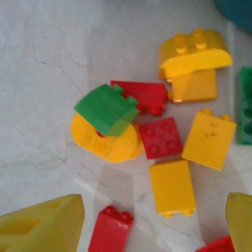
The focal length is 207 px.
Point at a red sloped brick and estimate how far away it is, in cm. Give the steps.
Pixel: (110, 229)
Endpoints: (94, 227), (128, 237)
Size in the image = √((128 - 94)² + (237 - 227)²) = 35 px
True size ≈ 3.3 cm
Depth = focal length · true size / size in the image = 207 · 3.3 / 35 = 19.5 cm
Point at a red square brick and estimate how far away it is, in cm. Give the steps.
Pixel: (159, 137)
Endpoints: (156, 121), (165, 156)
Size in the image = √((165 - 156)² + (156 - 121)²) = 36 px
True size ≈ 3.2 cm
Depth = focal length · true size / size in the image = 207 · 3.2 / 36 = 18.4 cm
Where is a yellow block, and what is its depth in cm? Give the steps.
Pixel: (172, 186)
Endpoints: (167, 162), (176, 212)
Size in the image = √((176 - 167)² + (212 - 162)²) = 51 px
True size ≈ 3.9 cm
Depth = focal length · true size / size in the image = 207 · 3.9 / 51 = 15.8 cm
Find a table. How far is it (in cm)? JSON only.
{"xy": [38, 63], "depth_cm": 23.2}
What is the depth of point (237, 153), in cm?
18.4
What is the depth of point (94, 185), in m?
0.21
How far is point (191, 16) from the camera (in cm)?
20.1
